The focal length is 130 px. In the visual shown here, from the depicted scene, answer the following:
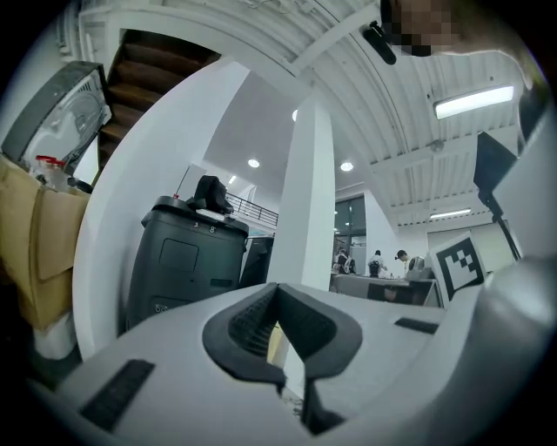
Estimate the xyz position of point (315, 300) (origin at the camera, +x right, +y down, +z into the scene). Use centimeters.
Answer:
(2.4, 5.0, 7.4)

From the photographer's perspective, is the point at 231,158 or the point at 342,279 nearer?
the point at 342,279

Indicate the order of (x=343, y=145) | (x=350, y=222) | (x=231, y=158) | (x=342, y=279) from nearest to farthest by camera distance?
(x=342, y=279) < (x=343, y=145) < (x=231, y=158) < (x=350, y=222)

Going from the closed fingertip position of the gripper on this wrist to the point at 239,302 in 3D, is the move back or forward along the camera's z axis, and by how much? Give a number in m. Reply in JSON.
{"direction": "back", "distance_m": 0.037}

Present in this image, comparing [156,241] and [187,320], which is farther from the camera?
[156,241]

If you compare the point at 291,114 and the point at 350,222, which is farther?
the point at 350,222

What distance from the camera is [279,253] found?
63.6 centimetres

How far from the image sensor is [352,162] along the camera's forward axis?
67.61 inches

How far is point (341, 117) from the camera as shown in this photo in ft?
4.012

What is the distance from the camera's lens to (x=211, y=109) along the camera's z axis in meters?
1.093

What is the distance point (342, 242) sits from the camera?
579.6 cm

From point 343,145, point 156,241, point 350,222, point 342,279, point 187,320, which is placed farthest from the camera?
point 350,222

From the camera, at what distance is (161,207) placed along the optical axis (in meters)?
0.459

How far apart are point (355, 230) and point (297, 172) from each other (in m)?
5.940

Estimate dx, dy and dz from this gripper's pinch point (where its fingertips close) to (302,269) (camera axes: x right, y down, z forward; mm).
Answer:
(88, 134, 377)

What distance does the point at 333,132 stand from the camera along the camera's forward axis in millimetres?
1325

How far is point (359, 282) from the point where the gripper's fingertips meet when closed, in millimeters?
95

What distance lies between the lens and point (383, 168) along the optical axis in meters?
1.765

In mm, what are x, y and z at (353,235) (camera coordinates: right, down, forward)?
(3462, 650, 5486)

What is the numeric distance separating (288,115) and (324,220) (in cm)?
426.0

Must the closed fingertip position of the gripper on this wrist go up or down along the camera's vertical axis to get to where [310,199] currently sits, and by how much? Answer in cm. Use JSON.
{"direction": "up", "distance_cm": 15.0}

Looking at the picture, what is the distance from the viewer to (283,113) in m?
3.338

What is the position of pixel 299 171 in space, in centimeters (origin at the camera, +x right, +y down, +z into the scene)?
(12.5, -28.5, 71.2)

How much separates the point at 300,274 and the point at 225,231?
416 millimetres

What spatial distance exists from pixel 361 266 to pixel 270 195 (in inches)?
211.80

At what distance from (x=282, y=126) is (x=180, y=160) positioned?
3839 millimetres

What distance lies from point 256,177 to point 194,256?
6.163 meters
